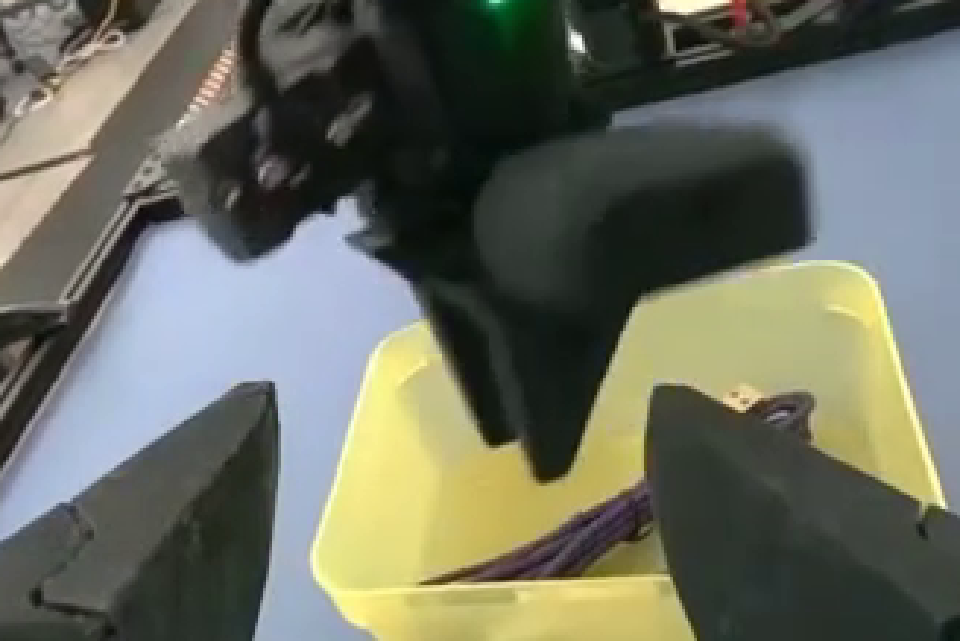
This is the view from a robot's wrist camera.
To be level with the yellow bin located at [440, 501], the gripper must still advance 24.7 cm.
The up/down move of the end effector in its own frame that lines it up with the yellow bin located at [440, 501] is 18.0 cm down.
